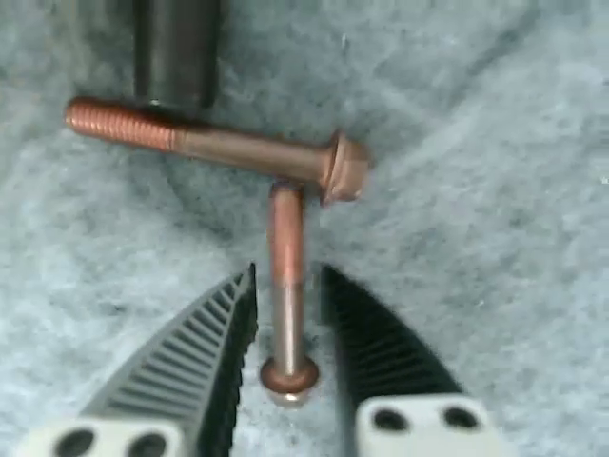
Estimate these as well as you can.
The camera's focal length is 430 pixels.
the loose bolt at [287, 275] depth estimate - 124 mm
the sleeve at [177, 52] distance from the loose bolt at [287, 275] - 64 mm
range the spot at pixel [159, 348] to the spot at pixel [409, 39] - 94 mm
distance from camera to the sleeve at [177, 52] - 98 mm
